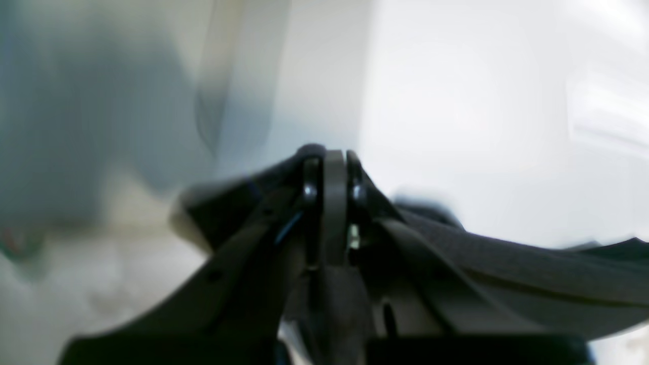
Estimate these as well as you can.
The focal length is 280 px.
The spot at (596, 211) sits 14.3 inches from the camera.
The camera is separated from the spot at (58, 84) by 13.5 inches.
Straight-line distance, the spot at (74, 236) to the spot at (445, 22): 22.2 inches.
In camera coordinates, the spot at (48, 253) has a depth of 12.4 inches.
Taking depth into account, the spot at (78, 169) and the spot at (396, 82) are 16.6 inches apart.
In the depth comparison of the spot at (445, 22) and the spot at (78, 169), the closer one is the spot at (78, 169).
